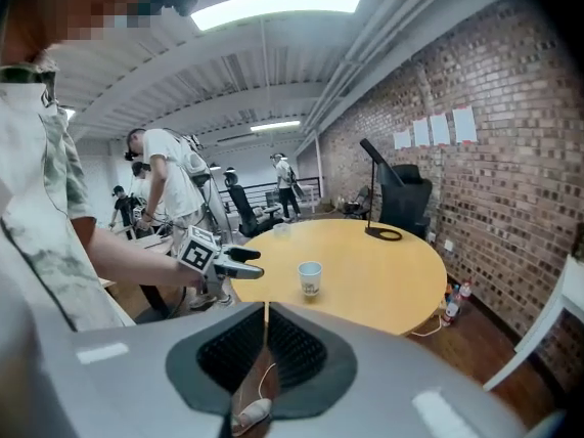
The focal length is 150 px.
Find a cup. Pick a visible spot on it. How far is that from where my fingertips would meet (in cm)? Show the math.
Where the fingertips would meet: at (261, 300), depth ≈ 10.7 cm
Cup: at (309, 270), depth ≈ 46.1 cm
Ahead = object depth - fingertip depth = 46.1 - 10.7 = 35.4 cm
Right of the fingertips ≈ 12.5 cm
Down from the fingertips ≈ 8.1 cm
Distance = √(ahead² + right² + down²) = √(35.4² + 12.5² + 8.1²) = 38.4 cm
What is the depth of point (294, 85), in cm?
226.7
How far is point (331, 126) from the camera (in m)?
3.19
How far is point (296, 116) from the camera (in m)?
3.90
